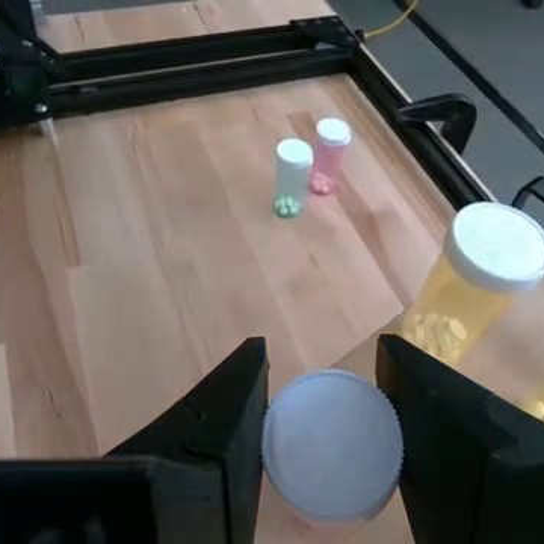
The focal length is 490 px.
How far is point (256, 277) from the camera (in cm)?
36.7
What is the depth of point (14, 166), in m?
0.412
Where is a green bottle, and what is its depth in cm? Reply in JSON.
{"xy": [290, 179], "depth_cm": 36.7}
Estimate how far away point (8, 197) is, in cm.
39.3
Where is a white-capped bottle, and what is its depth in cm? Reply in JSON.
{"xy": [331, 442], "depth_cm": 8.7}
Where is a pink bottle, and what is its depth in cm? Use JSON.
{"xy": [328, 156], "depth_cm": 39.9}
